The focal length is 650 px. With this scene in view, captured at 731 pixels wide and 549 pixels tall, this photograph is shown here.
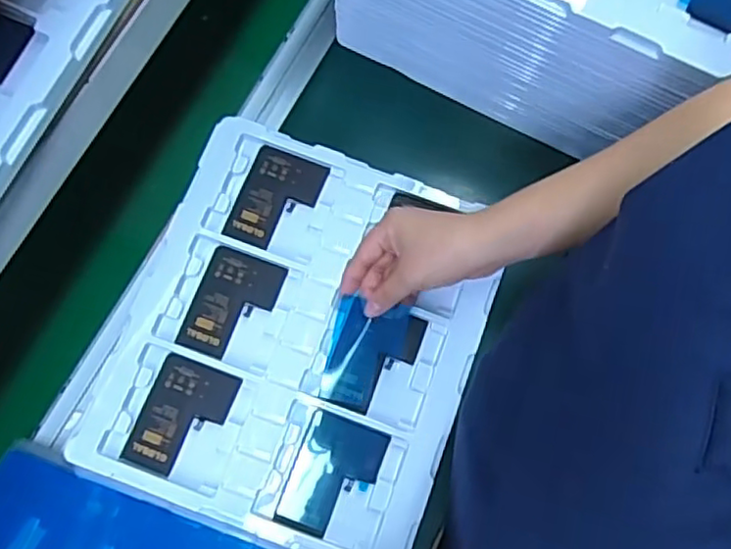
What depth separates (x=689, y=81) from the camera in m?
0.462

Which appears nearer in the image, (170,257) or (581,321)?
(581,321)

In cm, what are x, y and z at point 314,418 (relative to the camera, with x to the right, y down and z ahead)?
(-4.1, 11.6, 52.8)

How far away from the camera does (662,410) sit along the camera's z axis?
0.667 feet

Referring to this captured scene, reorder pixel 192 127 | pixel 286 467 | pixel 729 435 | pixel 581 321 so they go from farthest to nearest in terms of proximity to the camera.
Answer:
pixel 192 127
pixel 286 467
pixel 581 321
pixel 729 435

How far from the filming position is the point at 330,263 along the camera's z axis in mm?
558

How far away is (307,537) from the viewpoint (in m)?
0.507

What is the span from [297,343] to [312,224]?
0.106m

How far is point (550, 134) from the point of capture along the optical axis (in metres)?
0.606

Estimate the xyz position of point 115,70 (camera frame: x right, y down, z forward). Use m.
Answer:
(-0.172, -0.140, 0.449)

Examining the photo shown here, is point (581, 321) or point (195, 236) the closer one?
point (581, 321)

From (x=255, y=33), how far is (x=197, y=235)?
0.319 metres

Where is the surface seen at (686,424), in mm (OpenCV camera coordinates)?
(95, 44, 194)

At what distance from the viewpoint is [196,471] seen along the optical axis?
0.515m

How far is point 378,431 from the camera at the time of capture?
20.77 inches

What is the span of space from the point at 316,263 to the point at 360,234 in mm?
44

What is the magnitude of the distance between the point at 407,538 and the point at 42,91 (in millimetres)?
399

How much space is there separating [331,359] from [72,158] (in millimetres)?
246

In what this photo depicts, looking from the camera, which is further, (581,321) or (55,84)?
(55,84)

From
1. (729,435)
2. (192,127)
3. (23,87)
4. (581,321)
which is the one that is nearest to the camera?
(729,435)

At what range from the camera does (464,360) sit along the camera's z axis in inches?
21.42

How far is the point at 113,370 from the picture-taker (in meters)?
0.533

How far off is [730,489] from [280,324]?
1.342ft
